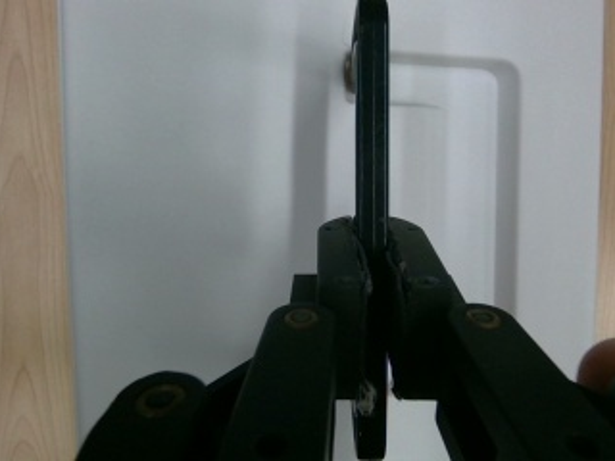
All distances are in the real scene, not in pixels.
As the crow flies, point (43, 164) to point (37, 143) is 0.5 inches.
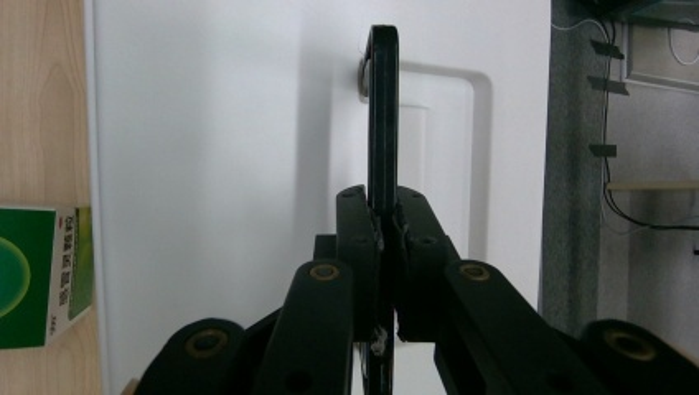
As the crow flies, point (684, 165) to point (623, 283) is 22.8 inches.
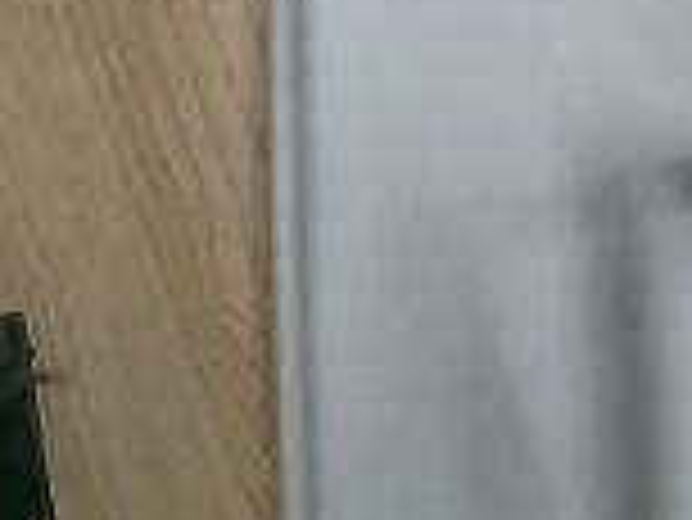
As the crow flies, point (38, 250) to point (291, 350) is 2.2 inches.
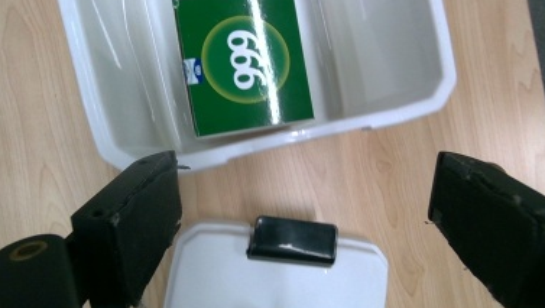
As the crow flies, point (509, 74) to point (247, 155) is 10.8 inches.
